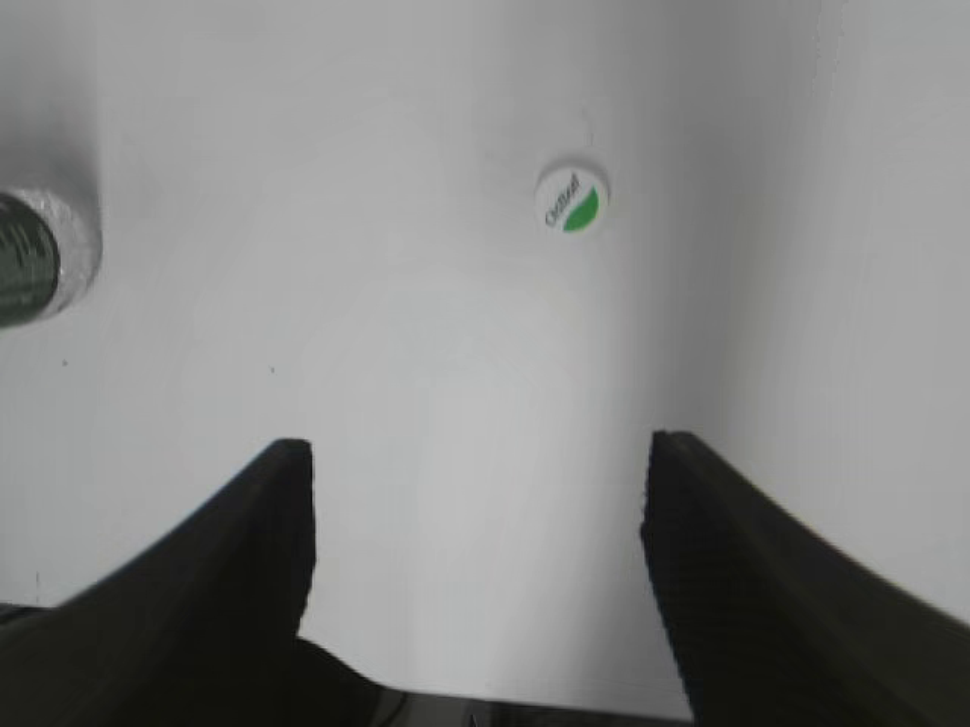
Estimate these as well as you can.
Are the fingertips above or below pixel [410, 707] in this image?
The fingertips appear above pixel [410, 707] in the image.
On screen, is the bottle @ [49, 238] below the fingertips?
No.
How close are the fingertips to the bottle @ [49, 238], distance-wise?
Something like 0.268 m.
